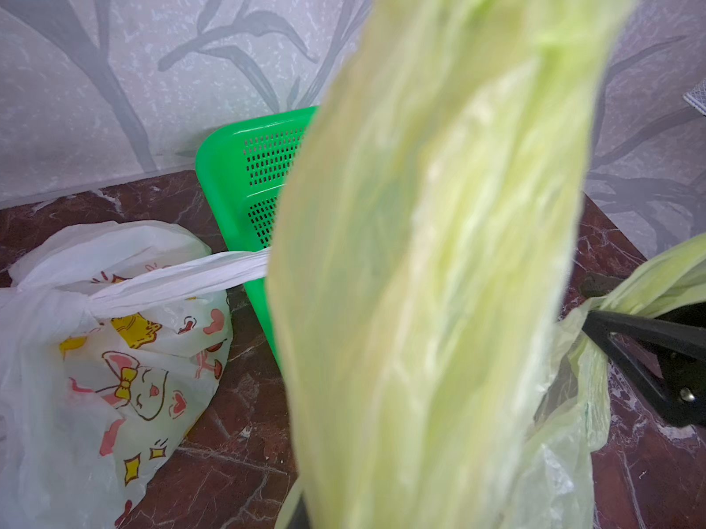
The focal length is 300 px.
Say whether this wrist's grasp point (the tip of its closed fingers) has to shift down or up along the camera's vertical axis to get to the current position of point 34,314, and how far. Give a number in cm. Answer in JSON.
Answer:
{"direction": "up", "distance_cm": 2.0}

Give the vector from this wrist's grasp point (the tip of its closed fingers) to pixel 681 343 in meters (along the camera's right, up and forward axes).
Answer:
(0.186, 0.008, 0.076)

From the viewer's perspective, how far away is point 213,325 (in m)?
0.294

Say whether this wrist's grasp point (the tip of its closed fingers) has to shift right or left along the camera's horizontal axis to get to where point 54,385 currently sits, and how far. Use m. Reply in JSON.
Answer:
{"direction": "left", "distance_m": 0.190}

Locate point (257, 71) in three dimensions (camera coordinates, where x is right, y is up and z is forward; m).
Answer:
(-0.138, 0.259, 0.419)

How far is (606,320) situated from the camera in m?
0.197

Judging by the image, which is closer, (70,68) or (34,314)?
(34,314)

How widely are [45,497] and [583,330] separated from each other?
1.176 ft

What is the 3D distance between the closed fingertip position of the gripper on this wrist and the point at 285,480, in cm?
26.9

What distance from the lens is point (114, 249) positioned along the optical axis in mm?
238

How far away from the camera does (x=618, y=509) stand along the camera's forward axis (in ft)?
1.183

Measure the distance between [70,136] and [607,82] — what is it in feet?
3.038

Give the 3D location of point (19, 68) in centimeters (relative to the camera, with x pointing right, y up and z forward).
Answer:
(-34.8, 19.2, 29.9)

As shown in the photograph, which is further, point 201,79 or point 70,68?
point 201,79

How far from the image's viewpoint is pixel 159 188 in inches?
16.67

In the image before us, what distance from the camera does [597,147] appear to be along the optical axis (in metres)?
0.654

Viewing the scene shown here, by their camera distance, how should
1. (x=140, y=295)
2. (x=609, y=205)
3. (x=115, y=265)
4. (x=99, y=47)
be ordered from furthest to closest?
(x=609, y=205), (x=99, y=47), (x=115, y=265), (x=140, y=295)

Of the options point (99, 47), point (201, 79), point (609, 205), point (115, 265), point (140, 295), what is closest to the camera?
point (140, 295)

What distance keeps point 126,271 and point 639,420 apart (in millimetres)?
637

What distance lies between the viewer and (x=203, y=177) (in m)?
0.331

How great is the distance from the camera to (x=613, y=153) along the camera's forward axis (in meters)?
0.633

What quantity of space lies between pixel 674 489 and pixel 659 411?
0.335 metres

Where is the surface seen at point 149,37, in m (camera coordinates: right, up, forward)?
(-0.234, 0.244, 0.333)

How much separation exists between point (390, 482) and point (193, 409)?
272 mm

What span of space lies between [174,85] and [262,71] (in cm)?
11.9

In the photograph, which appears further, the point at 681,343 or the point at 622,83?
the point at 622,83

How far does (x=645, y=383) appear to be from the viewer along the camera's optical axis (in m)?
0.196
